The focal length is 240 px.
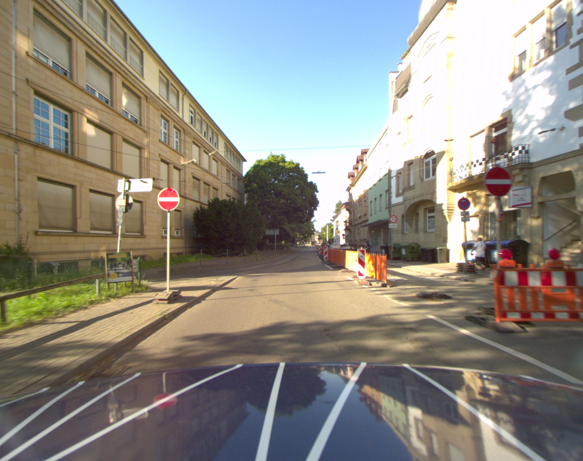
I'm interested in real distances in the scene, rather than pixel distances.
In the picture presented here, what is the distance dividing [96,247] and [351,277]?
576 inches

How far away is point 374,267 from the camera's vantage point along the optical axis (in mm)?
9271

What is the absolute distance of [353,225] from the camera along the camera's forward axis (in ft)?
146

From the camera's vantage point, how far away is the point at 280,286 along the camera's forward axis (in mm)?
10451

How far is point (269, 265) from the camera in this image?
18100mm

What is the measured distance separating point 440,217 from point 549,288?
1393 centimetres

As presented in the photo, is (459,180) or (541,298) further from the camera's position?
(459,180)

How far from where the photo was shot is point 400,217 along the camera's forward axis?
22185mm

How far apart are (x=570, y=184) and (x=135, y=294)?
18704 mm

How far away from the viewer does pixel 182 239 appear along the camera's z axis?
2279 centimetres

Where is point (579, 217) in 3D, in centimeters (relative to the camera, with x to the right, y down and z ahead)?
(1129, -48, 991)

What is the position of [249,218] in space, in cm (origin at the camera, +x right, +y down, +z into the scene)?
(-443, -119, 2495)

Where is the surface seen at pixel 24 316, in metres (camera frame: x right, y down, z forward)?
(-5.57, 1.78, 4.69)

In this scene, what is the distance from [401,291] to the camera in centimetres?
911

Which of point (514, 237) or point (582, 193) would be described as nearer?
point (582, 193)

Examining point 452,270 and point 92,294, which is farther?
point 452,270

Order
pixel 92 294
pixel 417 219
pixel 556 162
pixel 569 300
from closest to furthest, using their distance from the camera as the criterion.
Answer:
pixel 569 300 → pixel 92 294 → pixel 556 162 → pixel 417 219

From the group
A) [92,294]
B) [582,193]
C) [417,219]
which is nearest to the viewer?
[92,294]

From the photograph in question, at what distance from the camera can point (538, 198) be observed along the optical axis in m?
11.4

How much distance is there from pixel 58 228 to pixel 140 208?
607 cm

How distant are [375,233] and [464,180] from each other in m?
14.7

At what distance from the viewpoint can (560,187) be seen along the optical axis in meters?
11.7

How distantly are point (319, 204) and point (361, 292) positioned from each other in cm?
3859
